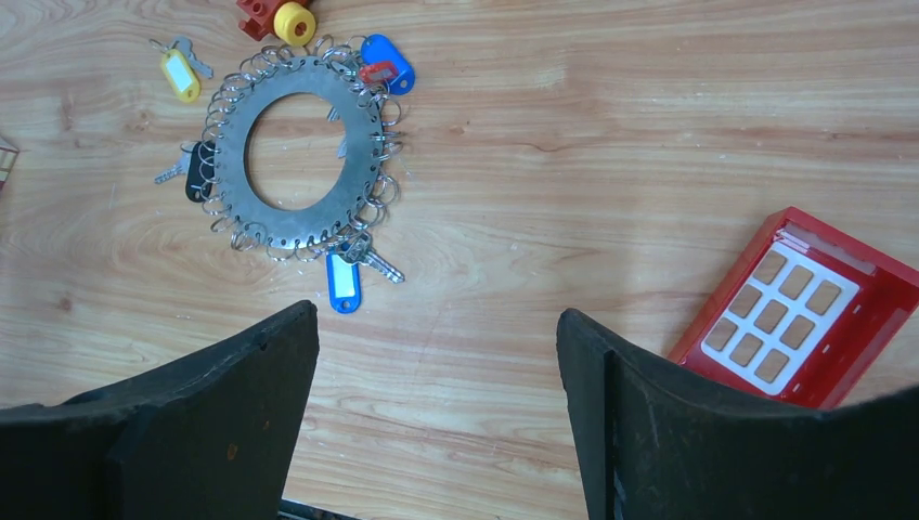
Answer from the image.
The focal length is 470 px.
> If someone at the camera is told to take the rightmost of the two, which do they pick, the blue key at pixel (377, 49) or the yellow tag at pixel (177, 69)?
The blue key.
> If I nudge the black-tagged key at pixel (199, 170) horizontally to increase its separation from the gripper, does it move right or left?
Left.
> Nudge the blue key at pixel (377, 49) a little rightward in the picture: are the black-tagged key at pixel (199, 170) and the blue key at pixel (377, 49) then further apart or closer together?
Further apart.
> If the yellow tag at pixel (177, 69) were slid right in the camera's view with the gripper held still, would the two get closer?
Yes.
